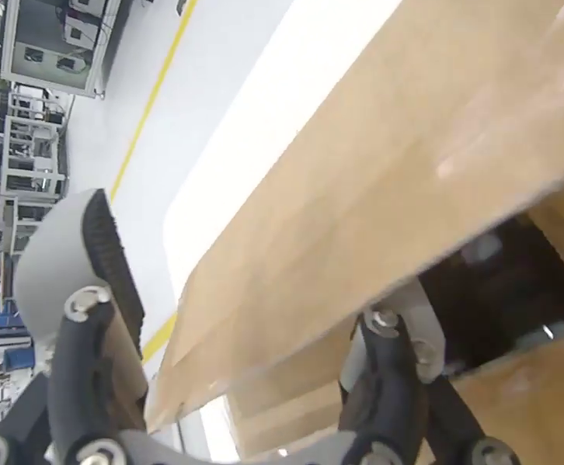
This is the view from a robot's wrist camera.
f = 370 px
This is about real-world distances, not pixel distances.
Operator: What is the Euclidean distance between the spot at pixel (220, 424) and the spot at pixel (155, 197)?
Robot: 1958mm
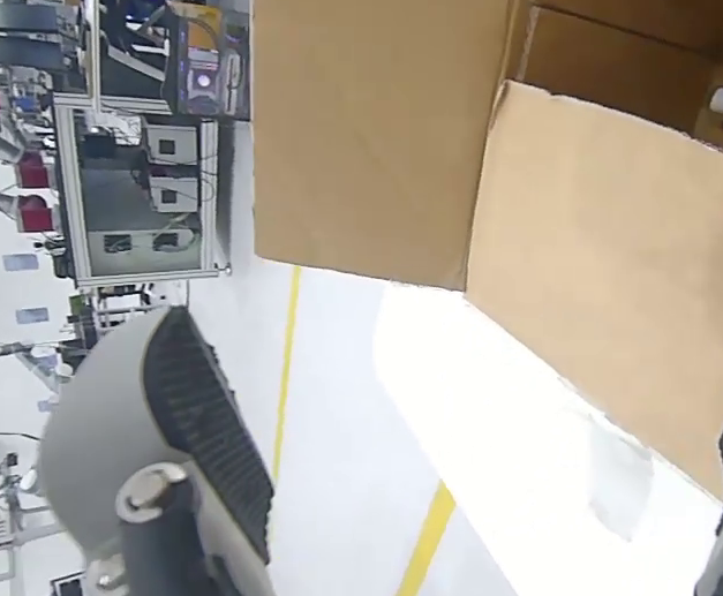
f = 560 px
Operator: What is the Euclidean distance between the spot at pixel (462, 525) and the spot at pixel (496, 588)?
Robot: 221mm
